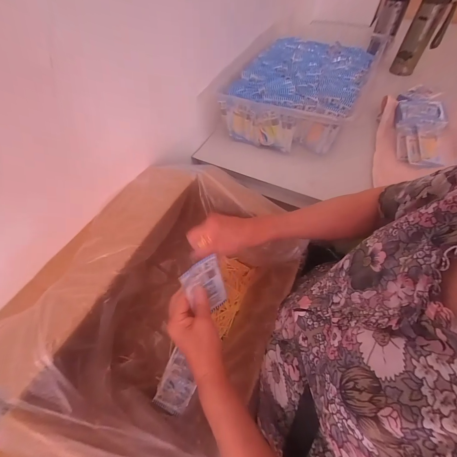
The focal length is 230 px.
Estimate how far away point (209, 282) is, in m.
0.36
